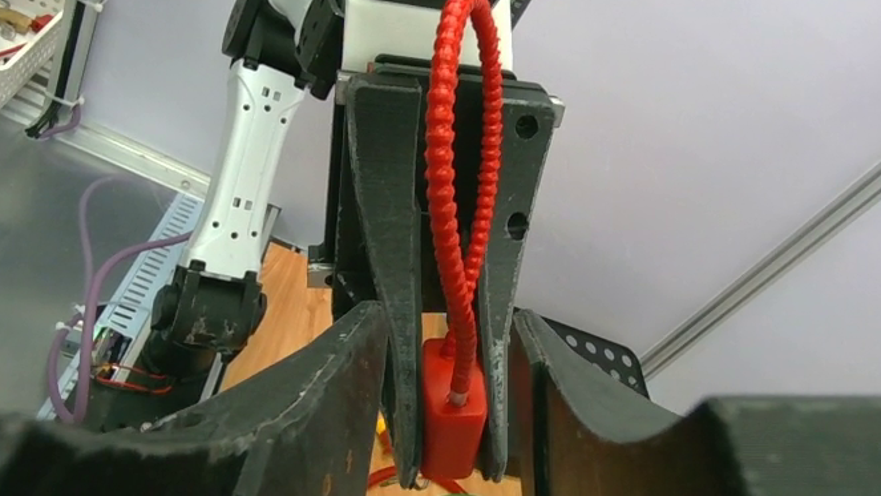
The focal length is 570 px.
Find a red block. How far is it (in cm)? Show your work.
Pixel: (452, 423)
Endpoints: (426, 409), (487, 410)
Span in pixels = √((487 − 426)² + (410 − 409)²) = 61 px
Real span ≈ 1.8 cm
Distance = focal length × real span / span in pixels = 570 × 1.8 / 61 = 16.8 cm
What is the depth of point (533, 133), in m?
0.187
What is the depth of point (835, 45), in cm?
72.7
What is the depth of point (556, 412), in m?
0.077
